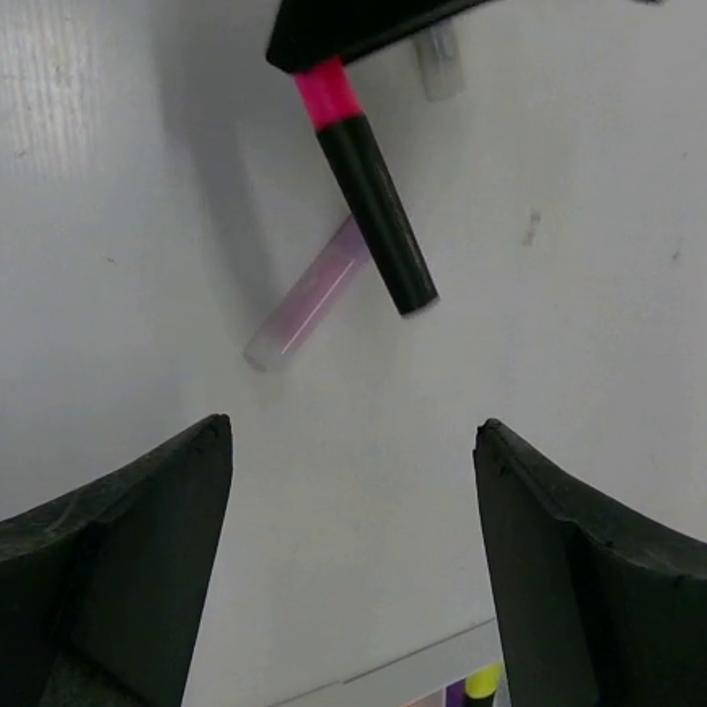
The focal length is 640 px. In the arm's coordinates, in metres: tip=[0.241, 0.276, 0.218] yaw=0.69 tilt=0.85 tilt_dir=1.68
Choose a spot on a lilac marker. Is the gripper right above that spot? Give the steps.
Lilac marker: pixel (316, 292)
Where the gripper would land: (151, 319)
Error right in the picture ≈ 0.086 m
Error up in the picture ≈ 0.011 m
Picture right, in the arm's axes = (cos(yaw), sin(yaw)) = (cos(0.69), sin(0.69)) = (0.771, 0.637)
Picture up, in the arm's axes = (-sin(yaw), cos(yaw)) = (-0.637, 0.771)
Move = error right × picture right + error up × picture up = 0.086 × (0.771, 0.637) + 0.011 × (-0.637, 0.771) = (0.059, 0.063) m
Target = tip + move = (0.241, 0.276) + (0.059, 0.063) = (0.300, 0.339) m
Distance to move = √(0.059² + 0.063²) = 0.086 m
Lined up (within 0.02 m)? 0.086 ≥ 0.02, so no
